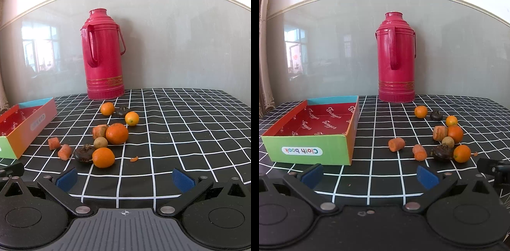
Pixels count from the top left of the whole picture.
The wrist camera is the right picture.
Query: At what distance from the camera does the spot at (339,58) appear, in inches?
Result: 23.1 in
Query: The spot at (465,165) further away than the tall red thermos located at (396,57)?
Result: no
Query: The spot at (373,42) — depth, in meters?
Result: 0.568 m
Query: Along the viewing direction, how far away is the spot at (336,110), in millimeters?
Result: 416 mm
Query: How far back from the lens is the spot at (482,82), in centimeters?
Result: 65.0 cm
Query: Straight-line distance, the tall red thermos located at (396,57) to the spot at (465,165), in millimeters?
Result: 397 mm
